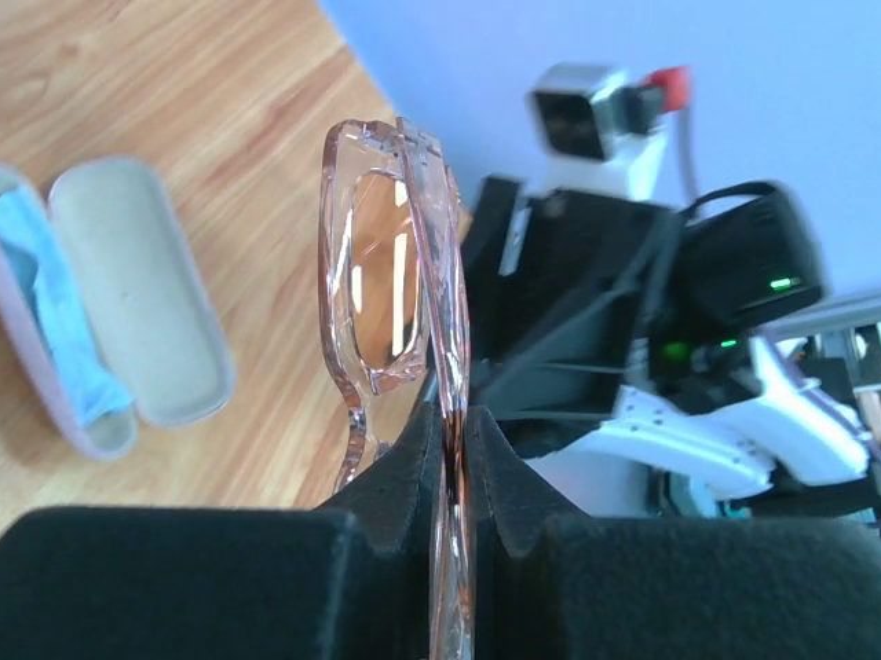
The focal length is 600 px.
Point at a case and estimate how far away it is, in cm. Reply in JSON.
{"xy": [157, 333], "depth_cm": 37.1}
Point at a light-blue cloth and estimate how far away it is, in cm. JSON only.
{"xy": [97, 392], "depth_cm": 31.5}
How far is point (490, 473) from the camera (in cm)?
9.4
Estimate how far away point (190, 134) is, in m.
0.43
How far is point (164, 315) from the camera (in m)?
0.38
